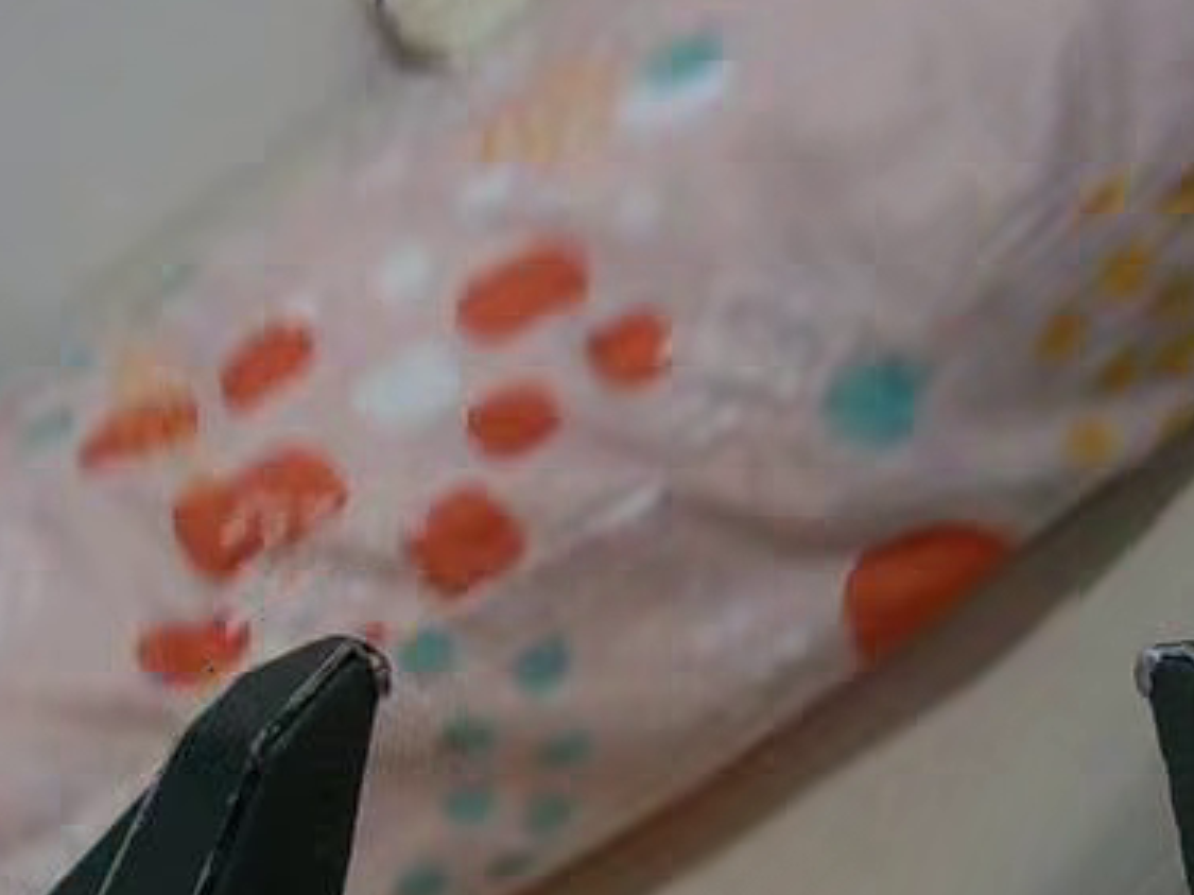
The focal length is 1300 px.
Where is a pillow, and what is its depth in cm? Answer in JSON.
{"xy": [874, 199], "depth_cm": 35.4}
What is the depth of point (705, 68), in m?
0.379
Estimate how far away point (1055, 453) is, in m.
0.373
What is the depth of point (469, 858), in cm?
35.6
